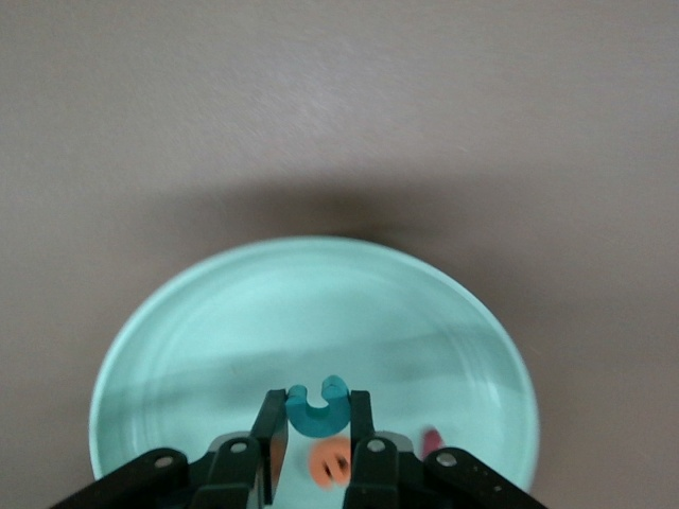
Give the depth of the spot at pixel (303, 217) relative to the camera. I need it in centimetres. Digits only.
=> 18.6
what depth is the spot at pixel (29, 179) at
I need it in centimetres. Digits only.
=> 17.7
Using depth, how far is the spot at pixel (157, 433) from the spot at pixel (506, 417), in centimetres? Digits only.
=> 16.5
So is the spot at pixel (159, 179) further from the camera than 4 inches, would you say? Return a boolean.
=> true
